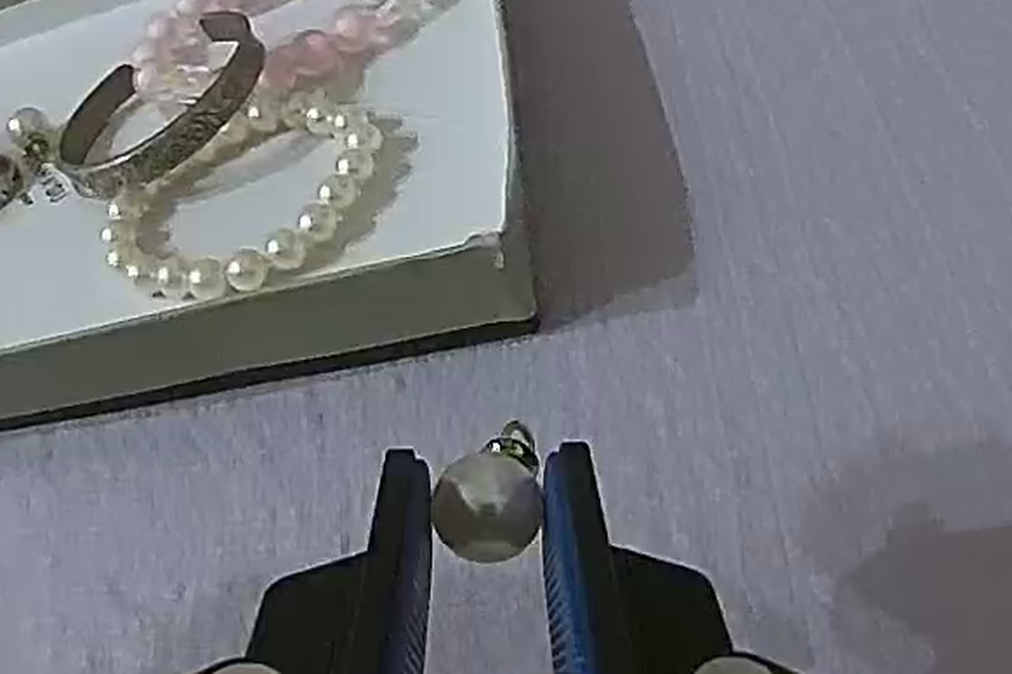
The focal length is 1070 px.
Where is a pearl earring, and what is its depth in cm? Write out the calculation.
Location: (485, 508)
Edge pixels: (487, 442), (487, 563)
Size in the image = 563 - 442 = 121 px
True size ~ 1.4 cm
Depth = focal length * true size / size in the image = 1070 * 1.4 / 121 = 12.4 cm
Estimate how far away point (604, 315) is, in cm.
21.2
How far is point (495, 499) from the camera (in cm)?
12.0
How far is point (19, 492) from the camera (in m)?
0.213
